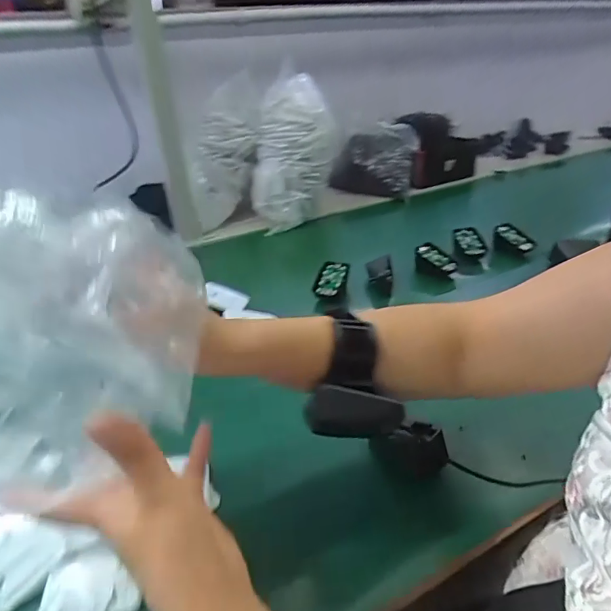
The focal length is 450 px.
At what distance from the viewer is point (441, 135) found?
3.342 ft

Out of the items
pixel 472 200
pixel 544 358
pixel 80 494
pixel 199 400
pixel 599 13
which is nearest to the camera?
pixel 80 494

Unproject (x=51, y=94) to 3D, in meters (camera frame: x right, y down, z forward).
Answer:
(-0.425, -0.353, 0.760)

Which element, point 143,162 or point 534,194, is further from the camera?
point 534,194

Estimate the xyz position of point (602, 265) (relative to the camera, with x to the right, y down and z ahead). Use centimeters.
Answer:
(19.4, -2.6, 29.7)

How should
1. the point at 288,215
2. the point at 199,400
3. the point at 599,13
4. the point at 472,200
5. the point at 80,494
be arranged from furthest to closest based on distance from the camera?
the point at 599,13 > the point at 472,200 > the point at 288,215 > the point at 199,400 > the point at 80,494

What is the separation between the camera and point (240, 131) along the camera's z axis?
0.889m

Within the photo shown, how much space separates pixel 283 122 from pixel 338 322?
2.000 ft

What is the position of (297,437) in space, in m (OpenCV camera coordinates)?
(-0.007, 0.122, 0.419)

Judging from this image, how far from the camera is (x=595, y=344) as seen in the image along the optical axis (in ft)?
1.014

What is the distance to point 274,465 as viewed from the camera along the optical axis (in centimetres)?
41.2

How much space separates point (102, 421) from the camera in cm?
21.2

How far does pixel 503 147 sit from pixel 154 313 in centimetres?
126.8

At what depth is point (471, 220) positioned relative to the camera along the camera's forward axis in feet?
3.455

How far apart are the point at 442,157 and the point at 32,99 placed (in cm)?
82.5

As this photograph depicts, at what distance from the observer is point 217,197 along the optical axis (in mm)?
927

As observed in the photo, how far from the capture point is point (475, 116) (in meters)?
1.175

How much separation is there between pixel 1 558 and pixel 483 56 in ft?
4.058

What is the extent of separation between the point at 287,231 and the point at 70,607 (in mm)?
696

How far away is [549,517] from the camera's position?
1.266ft

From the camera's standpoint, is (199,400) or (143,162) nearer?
(199,400)

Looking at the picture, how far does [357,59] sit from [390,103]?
0.133 meters

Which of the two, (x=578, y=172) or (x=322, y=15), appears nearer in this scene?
(x=322, y=15)
